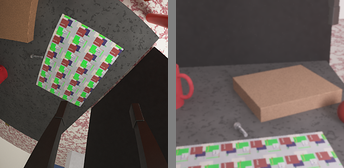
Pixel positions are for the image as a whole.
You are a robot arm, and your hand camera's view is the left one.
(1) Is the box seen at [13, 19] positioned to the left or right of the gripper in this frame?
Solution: Left.
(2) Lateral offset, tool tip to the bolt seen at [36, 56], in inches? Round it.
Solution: 9 inches to the left.
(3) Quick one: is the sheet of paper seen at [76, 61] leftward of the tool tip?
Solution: Yes.
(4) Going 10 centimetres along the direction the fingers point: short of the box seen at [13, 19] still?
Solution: Yes.
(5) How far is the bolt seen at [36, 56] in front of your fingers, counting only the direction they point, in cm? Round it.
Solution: 25 centimetres.
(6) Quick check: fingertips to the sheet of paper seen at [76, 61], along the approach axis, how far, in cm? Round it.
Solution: 25 centimetres.
